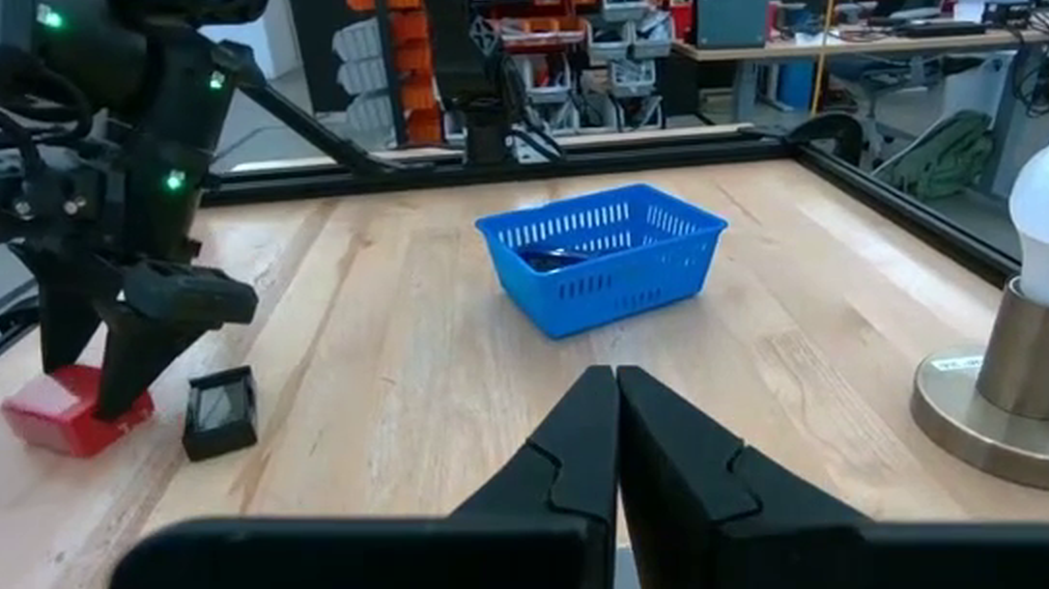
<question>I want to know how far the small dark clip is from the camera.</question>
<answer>Maybe 34.5 cm.</answer>
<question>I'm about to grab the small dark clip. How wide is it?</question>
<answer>About 4.0 cm.</answer>
